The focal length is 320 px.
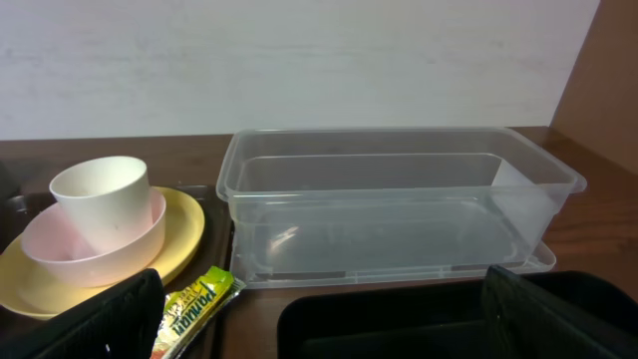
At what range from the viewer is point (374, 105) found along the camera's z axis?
1.978 ft

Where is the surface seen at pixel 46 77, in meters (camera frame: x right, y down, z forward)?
(-0.445, -0.166, 0.529)

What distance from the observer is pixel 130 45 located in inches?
20.30

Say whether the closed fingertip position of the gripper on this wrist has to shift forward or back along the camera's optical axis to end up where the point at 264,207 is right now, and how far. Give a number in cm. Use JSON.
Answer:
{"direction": "forward", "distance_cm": 16.6}

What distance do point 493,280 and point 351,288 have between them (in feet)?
0.712

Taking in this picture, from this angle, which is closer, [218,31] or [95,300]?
[95,300]

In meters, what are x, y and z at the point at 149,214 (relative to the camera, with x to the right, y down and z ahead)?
(-0.164, 0.036, 0.315)

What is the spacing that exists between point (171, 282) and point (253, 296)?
0.260ft

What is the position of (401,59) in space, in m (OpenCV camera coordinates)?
(0.150, -0.208, 0.565)

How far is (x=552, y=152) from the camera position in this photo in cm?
55.6

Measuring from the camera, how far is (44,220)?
1.006 ft

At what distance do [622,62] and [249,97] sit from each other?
2.012 ft

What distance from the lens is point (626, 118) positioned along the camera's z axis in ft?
1.668

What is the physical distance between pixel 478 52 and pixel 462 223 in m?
0.412

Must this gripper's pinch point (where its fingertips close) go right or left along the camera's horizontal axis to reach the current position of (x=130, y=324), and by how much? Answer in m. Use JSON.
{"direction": "left", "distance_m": 0.046}

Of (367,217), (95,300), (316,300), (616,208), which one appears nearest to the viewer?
(95,300)

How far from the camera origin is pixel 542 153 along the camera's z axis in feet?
1.036

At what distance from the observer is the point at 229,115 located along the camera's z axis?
58.9cm

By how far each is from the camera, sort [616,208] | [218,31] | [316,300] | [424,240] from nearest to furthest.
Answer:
[316,300]
[424,240]
[616,208]
[218,31]

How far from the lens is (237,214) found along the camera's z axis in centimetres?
26.5

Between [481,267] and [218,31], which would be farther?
[218,31]

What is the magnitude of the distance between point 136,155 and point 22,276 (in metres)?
0.270

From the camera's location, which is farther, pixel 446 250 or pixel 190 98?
pixel 190 98

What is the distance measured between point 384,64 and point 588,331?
56.0 cm

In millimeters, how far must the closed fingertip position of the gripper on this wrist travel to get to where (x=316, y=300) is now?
150

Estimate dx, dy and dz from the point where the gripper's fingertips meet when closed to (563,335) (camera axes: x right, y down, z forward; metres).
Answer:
(0.050, -0.003, -0.030)

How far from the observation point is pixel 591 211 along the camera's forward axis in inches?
16.05
